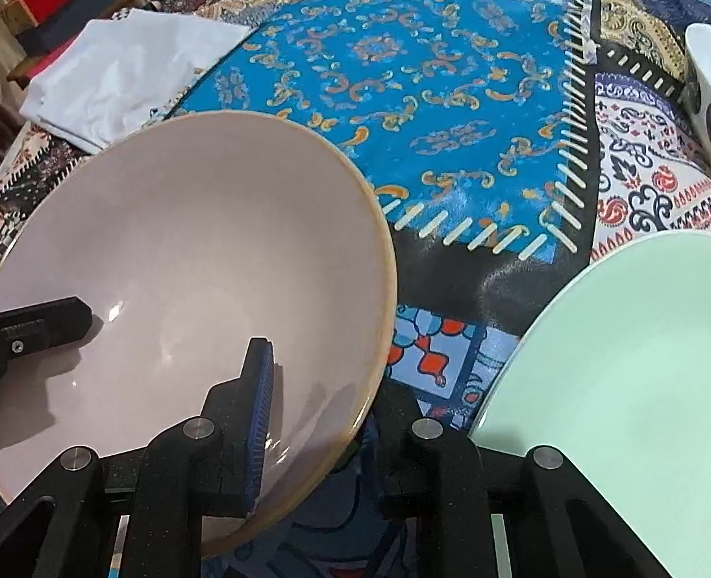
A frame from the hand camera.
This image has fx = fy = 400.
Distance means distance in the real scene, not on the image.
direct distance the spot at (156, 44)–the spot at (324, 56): 46.6 cm.
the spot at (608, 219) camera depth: 13.6 cm.
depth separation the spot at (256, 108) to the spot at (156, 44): 28.9 cm.
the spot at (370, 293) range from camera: 10.3 cm.
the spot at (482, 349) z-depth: 13.1 cm.
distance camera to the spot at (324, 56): 22.0 cm.
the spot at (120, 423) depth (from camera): 13.1 cm.
